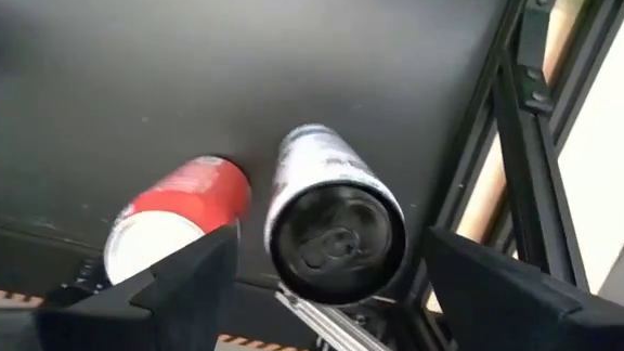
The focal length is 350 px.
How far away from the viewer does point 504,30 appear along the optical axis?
0.263 meters

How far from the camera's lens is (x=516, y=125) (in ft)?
0.723

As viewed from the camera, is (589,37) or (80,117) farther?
(80,117)

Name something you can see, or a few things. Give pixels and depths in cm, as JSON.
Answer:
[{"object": "red neighbour", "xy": [173, 222], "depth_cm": 16.6}, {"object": "loose dark can", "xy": [337, 228], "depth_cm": 13.6}]

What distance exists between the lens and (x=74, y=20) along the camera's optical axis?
0.252 metres

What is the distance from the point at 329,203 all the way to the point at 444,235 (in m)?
0.048

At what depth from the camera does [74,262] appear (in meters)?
0.303

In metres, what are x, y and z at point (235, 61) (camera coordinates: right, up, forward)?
(-0.058, 0.087, 0.265)

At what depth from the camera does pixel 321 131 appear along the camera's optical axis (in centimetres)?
26.0

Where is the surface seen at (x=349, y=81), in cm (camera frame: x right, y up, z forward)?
(2.9, 7.2, 27.3)

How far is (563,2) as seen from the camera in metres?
0.253

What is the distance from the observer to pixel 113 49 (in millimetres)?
259

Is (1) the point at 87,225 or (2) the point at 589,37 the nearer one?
(2) the point at 589,37

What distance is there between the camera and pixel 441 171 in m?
0.294

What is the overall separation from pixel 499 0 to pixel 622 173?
16.8cm

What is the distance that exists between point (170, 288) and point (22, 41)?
29.6 cm

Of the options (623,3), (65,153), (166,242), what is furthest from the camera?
(65,153)

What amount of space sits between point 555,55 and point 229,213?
10.03 inches
